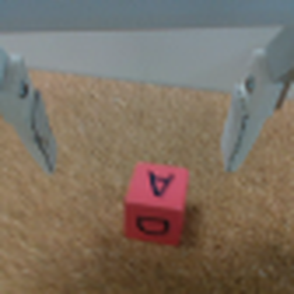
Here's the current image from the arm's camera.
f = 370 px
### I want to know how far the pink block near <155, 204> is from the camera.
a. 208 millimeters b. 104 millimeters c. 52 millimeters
a

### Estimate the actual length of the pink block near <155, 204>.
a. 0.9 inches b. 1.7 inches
b

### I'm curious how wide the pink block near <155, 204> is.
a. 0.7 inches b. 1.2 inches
b

